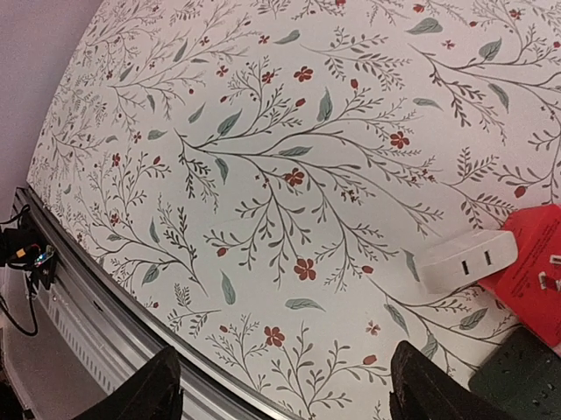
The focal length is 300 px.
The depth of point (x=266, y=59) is 0.268 m.
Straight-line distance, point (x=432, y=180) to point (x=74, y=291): 0.466 m.
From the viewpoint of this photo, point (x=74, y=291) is 0.355 m away.
